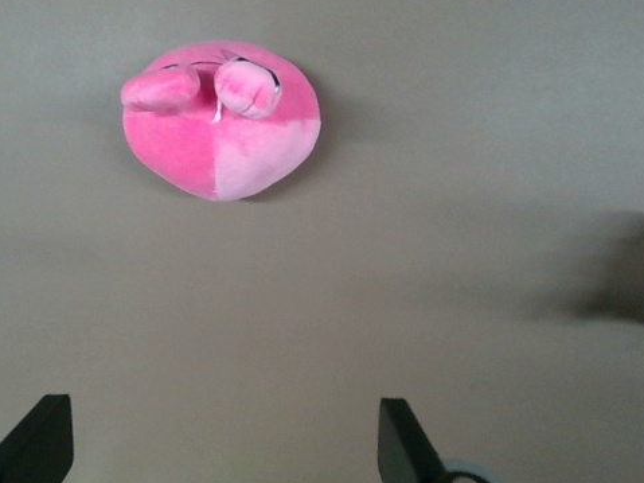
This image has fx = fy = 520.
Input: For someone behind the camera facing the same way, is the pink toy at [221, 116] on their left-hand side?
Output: Yes.
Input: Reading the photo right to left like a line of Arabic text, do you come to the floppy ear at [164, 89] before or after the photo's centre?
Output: After.
